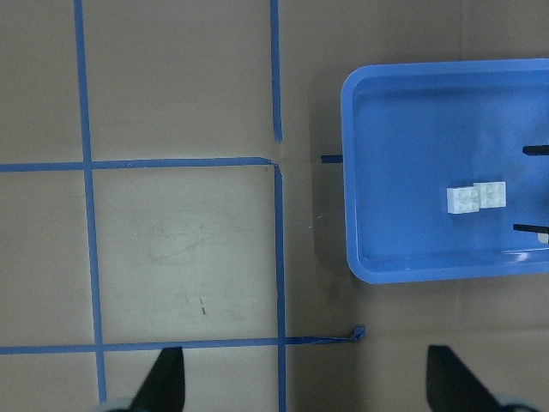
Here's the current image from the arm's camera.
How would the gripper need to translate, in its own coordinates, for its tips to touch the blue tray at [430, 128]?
7.2 in right, 4.7 in up and 14.5 in forward
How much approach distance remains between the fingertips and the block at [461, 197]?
About 13.7 in
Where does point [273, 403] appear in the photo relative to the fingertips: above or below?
Below
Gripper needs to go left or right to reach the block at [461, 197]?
Right
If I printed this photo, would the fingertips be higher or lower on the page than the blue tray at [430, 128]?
Lower
